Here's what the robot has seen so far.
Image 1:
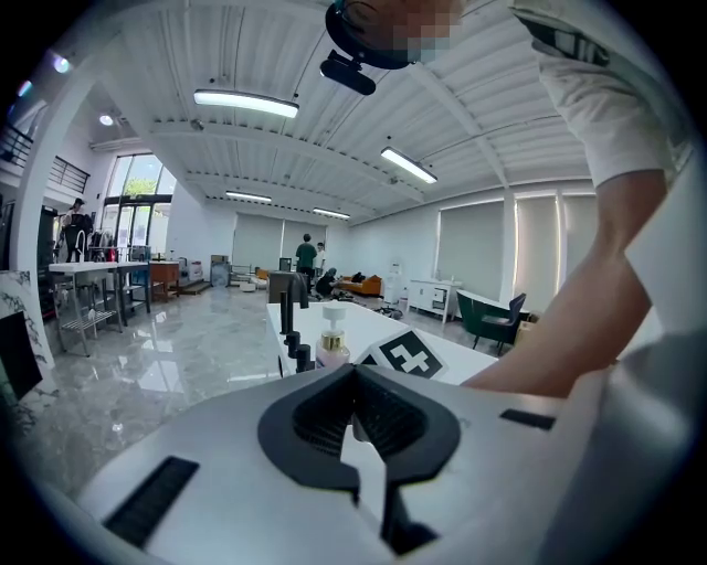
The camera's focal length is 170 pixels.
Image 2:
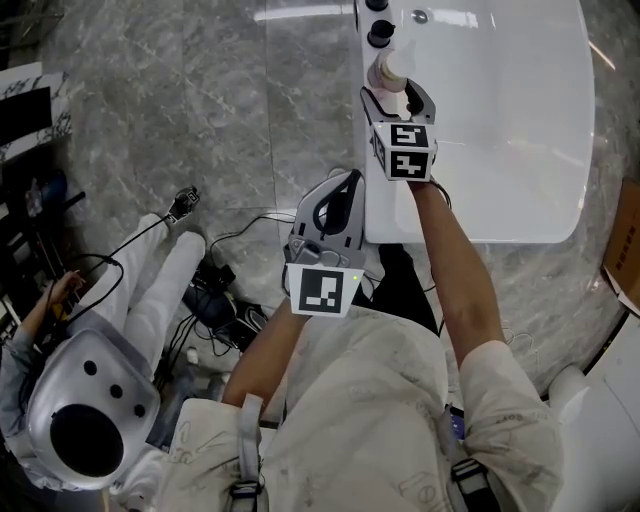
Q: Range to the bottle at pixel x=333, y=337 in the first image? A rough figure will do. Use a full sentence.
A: The distance between the camera and the bottle at pixel x=333, y=337 in the first image comes out to 26cm.
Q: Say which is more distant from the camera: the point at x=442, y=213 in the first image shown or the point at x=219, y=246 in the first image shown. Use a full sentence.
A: As for the point at x=442, y=213 in the first image shown and the point at x=219, y=246 in the first image shown, the farther away is the point at x=219, y=246 in the first image shown.
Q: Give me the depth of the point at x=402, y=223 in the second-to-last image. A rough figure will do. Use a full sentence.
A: The point at x=402, y=223 in the second-to-last image appears at a camera distance of 468cm.
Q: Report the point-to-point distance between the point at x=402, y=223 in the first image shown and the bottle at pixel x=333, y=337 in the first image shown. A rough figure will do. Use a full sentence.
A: The point at x=402, y=223 in the first image shown and the bottle at pixel x=333, y=337 in the first image shown are 503cm apart.
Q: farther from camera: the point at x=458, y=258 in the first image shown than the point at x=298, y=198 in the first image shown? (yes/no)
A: no
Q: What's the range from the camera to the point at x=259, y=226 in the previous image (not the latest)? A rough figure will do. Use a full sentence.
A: Measured from the camera, the point at x=259, y=226 in the previous image (not the latest) is 475cm away.
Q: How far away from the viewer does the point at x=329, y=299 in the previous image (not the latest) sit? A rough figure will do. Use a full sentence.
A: The image puts the point at x=329, y=299 in the previous image (not the latest) at a depth of 434cm.
